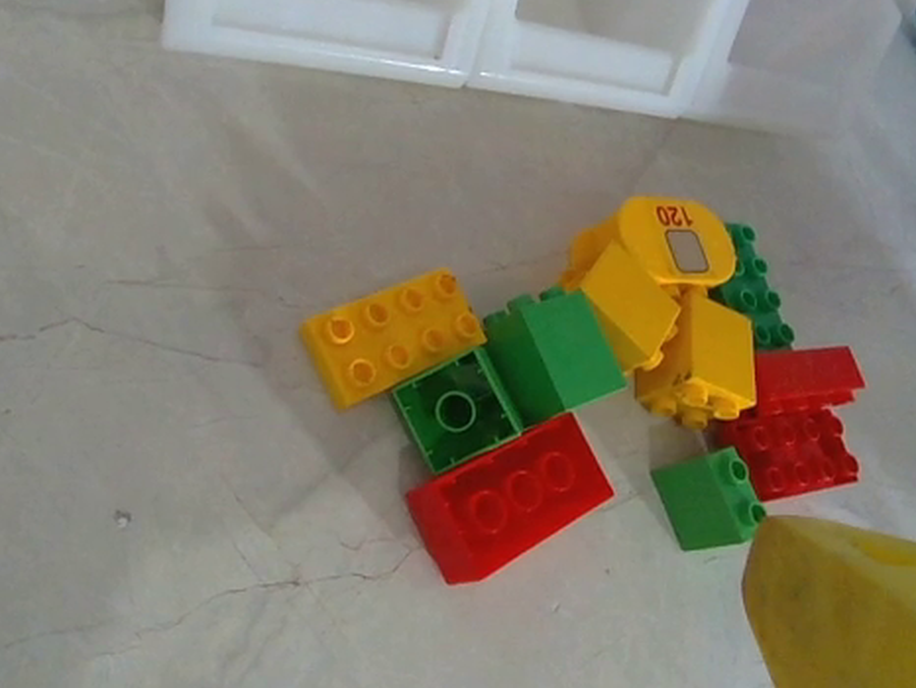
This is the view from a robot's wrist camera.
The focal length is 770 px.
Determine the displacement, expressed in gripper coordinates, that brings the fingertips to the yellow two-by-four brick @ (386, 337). 0.5 in to the right, 2.5 in down and 6.2 in forward
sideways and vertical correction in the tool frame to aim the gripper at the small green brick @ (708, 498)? 5.1 in to the right and 4.9 in down
